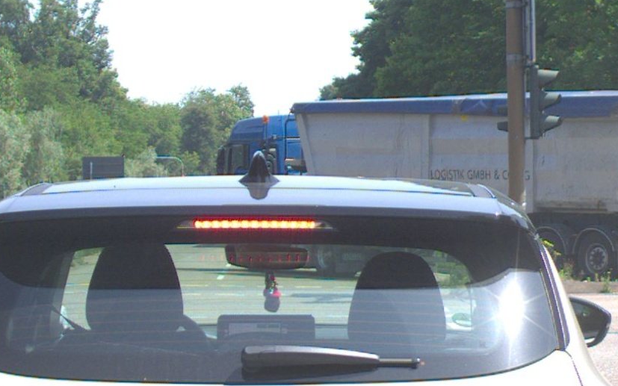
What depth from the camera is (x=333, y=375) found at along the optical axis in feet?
24.3

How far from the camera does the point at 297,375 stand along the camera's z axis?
7.34 meters

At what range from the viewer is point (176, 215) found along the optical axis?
5192 millimetres

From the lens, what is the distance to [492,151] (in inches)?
2048

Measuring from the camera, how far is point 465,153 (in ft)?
173

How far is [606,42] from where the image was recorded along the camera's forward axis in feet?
229
